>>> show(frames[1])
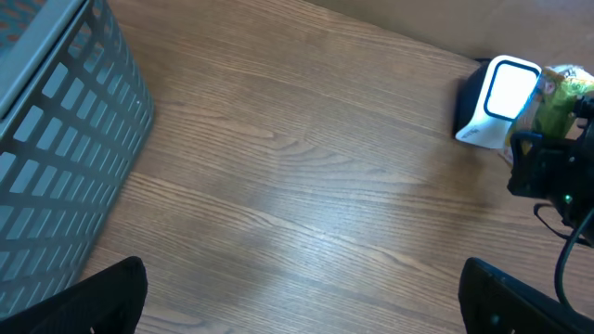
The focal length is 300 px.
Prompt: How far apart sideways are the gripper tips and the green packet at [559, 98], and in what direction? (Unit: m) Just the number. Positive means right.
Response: 0.293

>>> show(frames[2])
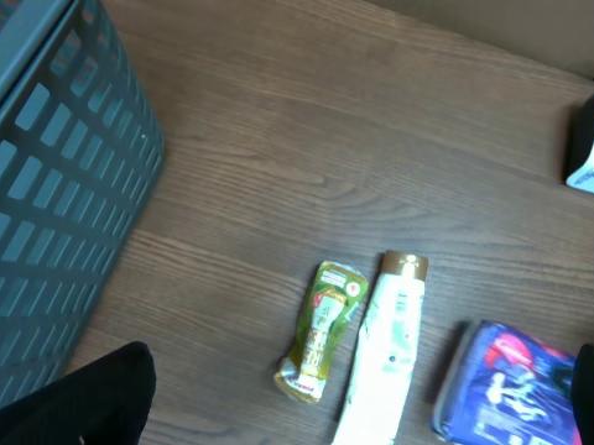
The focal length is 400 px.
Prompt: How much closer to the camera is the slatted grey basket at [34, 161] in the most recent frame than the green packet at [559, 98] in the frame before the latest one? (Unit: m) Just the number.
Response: 0.100

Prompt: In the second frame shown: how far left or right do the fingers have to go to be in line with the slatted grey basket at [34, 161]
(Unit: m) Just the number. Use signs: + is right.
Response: -0.190

